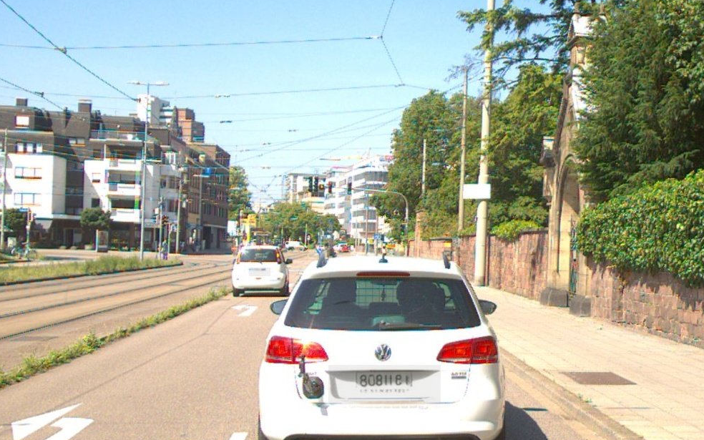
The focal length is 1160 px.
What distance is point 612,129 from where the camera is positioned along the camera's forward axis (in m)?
22.2

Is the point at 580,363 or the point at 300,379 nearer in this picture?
the point at 300,379

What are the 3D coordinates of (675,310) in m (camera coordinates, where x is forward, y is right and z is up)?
(18.26, 5.23, -1.39)

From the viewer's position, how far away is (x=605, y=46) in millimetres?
23465

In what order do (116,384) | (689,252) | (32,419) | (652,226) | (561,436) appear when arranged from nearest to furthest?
(561,436) → (32,419) → (116,384) → (689,252) → (652,226)

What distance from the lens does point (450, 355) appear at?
22.3 feet

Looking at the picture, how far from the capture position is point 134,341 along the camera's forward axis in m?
18.8

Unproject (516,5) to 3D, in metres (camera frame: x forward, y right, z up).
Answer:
(28.77, 4.11, 5.12)

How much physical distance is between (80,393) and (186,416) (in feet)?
6.02

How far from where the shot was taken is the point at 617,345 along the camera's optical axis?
55.6 feet

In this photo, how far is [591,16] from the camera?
28232 mm

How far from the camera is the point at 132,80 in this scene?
68.6 m

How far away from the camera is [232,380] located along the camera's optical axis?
1371 cm

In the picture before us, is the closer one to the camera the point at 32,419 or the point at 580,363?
the point at 32,419

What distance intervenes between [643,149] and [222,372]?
11.5 m

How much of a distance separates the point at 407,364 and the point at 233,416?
391 centimetres

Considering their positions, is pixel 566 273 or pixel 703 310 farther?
pixel 566 273

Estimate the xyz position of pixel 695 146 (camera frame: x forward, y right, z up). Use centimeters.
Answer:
(2354, 713, 147)

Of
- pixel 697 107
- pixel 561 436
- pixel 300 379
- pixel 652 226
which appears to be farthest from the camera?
pixel 697 107

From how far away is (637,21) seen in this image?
862 inches

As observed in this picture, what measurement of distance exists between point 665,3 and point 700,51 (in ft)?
4.48

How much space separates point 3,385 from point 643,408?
22.8 ft

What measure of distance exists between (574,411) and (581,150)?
13.7m
